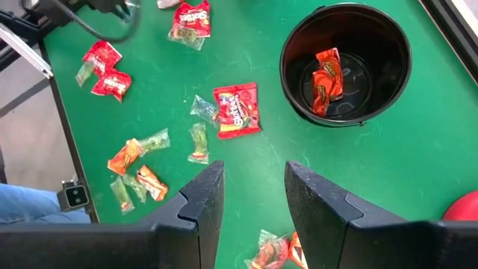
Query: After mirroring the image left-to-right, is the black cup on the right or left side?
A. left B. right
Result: A.
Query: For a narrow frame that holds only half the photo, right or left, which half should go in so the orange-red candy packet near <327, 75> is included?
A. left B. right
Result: B.
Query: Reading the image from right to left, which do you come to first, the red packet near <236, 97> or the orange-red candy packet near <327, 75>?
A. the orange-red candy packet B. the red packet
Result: A.
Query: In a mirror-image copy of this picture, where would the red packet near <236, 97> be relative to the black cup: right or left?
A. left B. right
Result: B.
